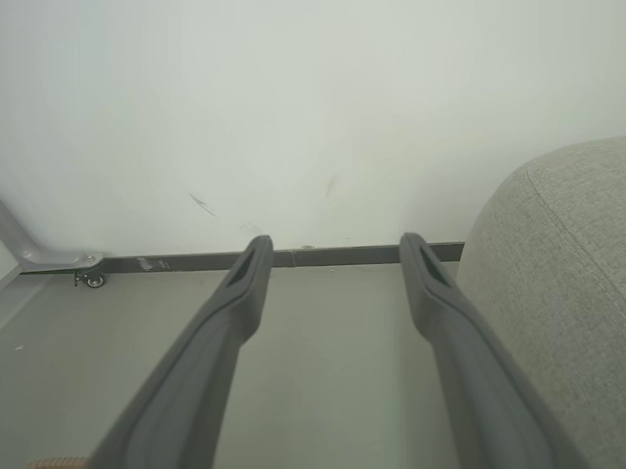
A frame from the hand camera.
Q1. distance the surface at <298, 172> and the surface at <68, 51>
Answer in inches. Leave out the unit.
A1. 16.7

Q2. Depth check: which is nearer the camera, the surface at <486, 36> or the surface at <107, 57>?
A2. surface at <486, 36>

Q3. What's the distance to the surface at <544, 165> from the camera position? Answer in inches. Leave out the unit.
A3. 10.6

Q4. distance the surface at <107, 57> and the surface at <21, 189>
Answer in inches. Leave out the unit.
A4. 16.4

